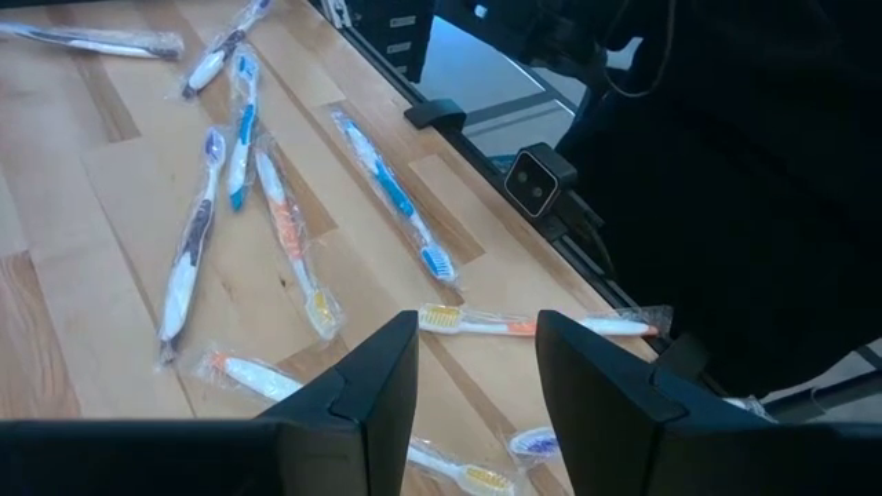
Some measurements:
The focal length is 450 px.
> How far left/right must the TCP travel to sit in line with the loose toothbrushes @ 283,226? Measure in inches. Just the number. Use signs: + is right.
-5.0
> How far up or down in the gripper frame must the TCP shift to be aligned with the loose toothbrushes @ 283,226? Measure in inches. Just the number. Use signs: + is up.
-1.4
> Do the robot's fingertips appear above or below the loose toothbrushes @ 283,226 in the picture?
below
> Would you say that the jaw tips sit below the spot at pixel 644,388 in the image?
no
